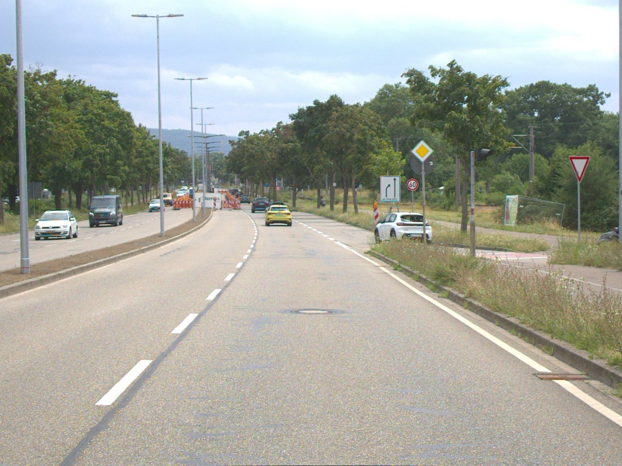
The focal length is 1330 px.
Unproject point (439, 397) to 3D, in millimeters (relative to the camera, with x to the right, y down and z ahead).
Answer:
(1052, 1331, 10879)

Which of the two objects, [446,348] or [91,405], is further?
[446,348]

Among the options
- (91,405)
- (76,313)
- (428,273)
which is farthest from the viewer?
(428,273)

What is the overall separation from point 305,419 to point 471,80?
52.0m

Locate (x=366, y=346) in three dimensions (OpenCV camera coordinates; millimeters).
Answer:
(604, 1248, 14670)

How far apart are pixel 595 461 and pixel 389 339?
7498 millimetres

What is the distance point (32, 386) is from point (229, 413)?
7.37 ft

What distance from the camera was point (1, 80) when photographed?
7987 centimetres

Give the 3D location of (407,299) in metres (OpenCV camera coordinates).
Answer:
(1.64, 1.12, 22.52)

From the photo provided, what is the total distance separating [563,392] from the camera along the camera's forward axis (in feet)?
36.3

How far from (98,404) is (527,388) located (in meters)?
3.68

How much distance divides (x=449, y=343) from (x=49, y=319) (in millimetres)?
5861

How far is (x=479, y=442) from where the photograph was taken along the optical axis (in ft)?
28.7

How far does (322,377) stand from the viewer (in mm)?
12072

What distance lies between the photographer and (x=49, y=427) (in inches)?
365

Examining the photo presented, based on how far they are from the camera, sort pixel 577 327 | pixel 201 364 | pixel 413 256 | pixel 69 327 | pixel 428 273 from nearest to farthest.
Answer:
pixel 201 364, pixel 577 327, pixel 69 327, pixel 428 273, pixel 413 256

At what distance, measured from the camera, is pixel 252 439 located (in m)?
8.84

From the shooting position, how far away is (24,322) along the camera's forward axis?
57.1ft

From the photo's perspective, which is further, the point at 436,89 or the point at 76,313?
the point at 436,89

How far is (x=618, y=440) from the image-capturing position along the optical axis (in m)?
8.86

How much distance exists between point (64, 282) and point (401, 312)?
29.3 feet

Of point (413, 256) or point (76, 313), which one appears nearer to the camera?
point (76, 313)

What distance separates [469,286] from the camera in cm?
2323
